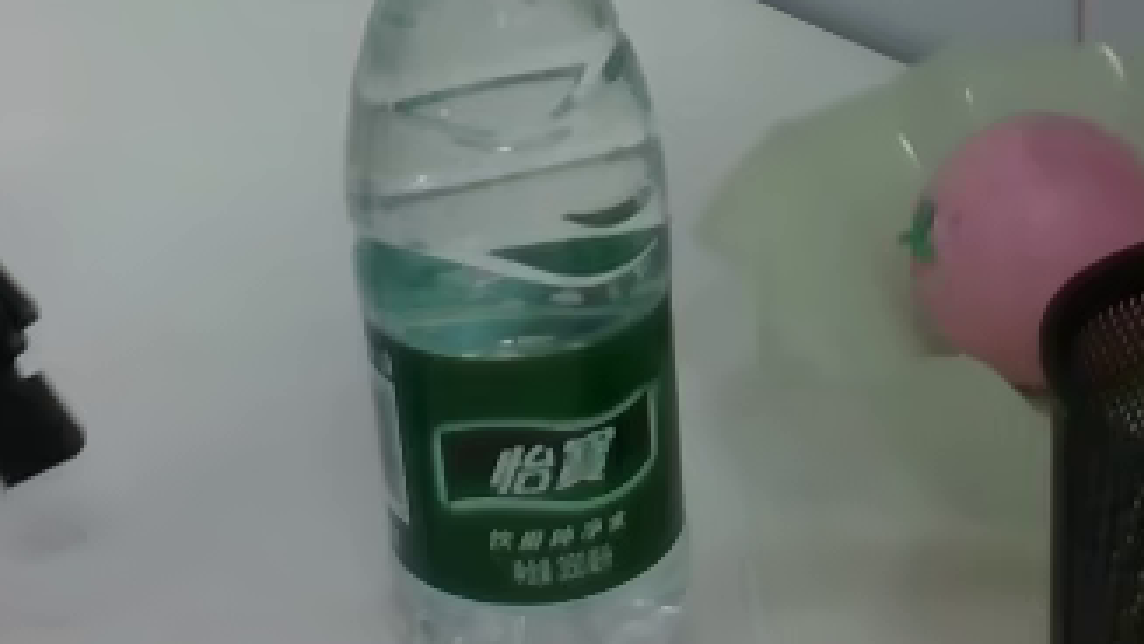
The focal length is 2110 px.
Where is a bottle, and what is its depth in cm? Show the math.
Pixel: (505, 169)
Opposite edges: (360, 253), (666, 227)
Size in pixels = √((666 - 360)² + (253 - 227)²) = 307 px
Actual size ≈ 5.6 cm
Distance from the camera = focal length · actual size / size in pixels = 2110 · 5.6 / 307 = 38.5 cm
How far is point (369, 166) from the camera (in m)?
0.38
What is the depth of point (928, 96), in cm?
54.6
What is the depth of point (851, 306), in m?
0.50
